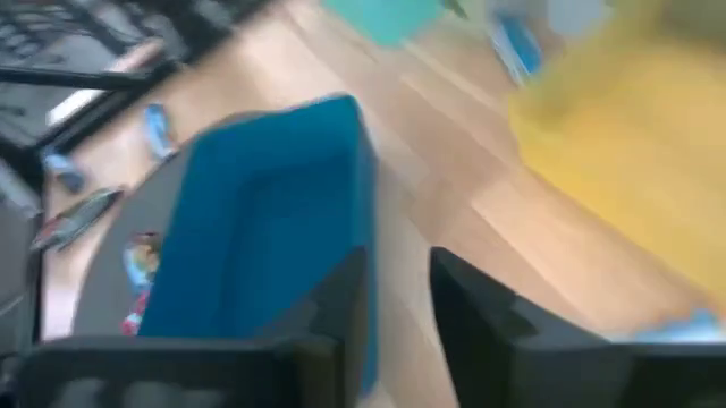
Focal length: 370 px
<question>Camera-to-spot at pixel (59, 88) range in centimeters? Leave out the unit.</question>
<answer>56.1</answer>
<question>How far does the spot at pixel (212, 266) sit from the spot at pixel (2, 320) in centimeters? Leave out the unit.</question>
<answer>32.6</answer>
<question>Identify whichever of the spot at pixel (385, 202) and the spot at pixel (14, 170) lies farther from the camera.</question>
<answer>spot at pixel (14, 170)</answer>
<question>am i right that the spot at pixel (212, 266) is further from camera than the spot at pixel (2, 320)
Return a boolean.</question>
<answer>False</answer>
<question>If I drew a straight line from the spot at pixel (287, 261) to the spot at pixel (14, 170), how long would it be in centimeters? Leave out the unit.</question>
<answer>55.1</answer>
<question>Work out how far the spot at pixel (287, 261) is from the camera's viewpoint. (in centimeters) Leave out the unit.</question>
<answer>35.0</answer>
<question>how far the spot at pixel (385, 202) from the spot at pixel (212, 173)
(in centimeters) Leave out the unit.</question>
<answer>19.2</answer>
